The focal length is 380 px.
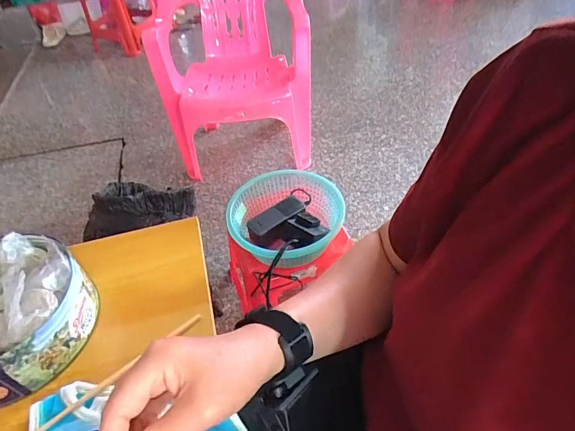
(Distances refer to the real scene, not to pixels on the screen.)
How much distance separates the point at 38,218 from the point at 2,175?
289 millimetres

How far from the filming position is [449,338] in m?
0.25

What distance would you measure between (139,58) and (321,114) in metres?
0.92

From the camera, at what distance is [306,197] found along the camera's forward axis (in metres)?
0.85

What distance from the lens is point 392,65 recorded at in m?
1.78

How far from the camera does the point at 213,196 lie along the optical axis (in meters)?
1.29

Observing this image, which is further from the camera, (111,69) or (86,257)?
(111,69)

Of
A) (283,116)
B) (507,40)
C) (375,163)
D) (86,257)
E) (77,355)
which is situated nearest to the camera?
(77,355)

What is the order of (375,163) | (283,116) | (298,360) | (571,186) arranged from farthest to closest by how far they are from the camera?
(375,163) > (283,116) > (298,360) > (571,186)

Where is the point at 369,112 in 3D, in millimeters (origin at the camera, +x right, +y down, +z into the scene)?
(332, -421, 1561)

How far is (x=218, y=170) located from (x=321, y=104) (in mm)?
550

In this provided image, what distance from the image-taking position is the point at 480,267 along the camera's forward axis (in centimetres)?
24.3

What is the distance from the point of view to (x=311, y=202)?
858mm

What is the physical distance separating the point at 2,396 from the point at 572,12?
2915 millimetres

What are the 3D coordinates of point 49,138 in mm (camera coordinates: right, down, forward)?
(-916, -297, 1477)

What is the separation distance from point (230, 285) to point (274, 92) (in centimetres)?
57.6

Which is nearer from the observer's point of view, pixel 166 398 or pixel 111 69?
pixel 166 398

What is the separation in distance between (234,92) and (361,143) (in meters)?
0.52

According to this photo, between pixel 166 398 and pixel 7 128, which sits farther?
pixel 7 128

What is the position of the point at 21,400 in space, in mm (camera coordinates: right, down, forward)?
(-281, 196, 405)

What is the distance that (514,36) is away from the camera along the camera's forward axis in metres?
1.98

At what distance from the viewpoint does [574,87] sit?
0.21 meters

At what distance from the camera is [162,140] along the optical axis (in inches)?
58.43
